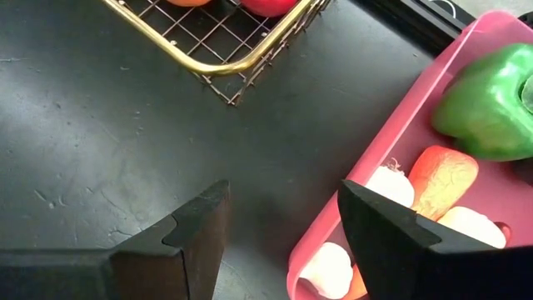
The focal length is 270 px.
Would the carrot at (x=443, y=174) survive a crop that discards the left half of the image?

yes

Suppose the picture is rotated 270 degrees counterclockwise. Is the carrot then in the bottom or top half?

bottom

